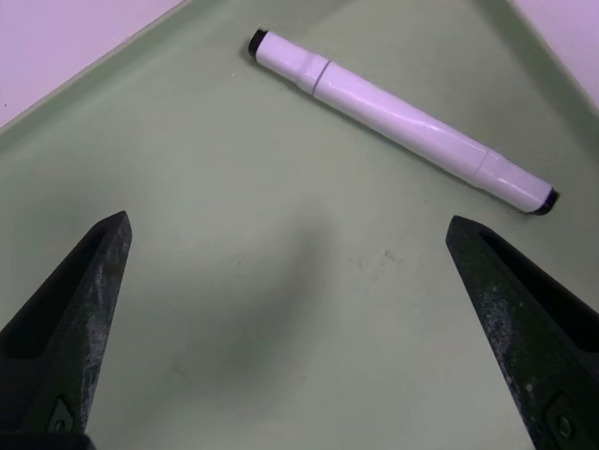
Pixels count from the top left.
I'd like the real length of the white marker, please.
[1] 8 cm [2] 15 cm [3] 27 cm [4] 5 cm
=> [2] 15 cm
